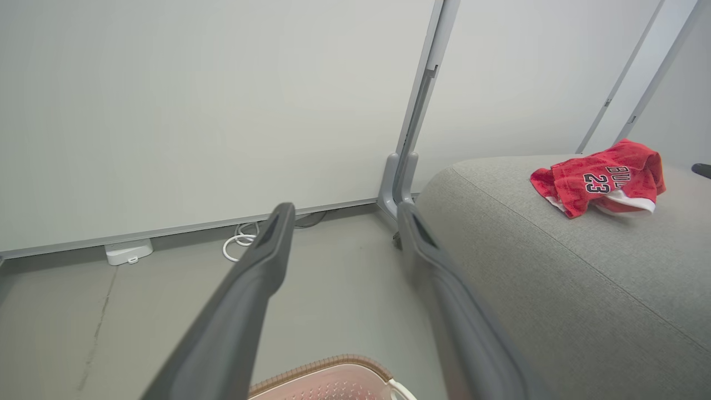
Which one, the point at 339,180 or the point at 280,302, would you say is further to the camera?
the point at 339,180

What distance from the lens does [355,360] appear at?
376mm

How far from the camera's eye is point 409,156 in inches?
33.95

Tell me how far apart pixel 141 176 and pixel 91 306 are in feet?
0.921

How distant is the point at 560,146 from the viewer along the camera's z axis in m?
1.238

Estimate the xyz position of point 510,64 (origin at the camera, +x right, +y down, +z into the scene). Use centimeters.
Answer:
(48.9, -39.7, 83.8)

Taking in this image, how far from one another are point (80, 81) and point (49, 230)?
12.79 inches

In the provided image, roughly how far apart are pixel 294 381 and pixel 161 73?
55.2 centimetres

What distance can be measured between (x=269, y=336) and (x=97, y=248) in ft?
1.650

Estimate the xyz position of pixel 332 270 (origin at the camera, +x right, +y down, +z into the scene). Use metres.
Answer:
(-0.058, 0.210, 0.715)

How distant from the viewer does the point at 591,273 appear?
0.343 m

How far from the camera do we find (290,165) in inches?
27.47

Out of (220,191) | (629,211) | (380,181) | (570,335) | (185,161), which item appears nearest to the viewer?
(570,335)

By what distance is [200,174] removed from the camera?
60.9 cm

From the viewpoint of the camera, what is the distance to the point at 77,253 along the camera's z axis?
0.626 m

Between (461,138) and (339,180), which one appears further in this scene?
(461,138)

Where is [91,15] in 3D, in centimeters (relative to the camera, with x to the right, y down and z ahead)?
(-41.1, -27.6, 40.0)

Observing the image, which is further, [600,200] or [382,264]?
[382,264]

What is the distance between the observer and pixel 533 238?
1.326 ft

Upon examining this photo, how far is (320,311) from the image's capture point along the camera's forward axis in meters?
0.606

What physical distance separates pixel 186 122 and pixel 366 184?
0.500m

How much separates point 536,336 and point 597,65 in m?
1.187

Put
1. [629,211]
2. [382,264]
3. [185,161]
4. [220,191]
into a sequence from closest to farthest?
[629,211], [185,161], [220,191], [382,264]
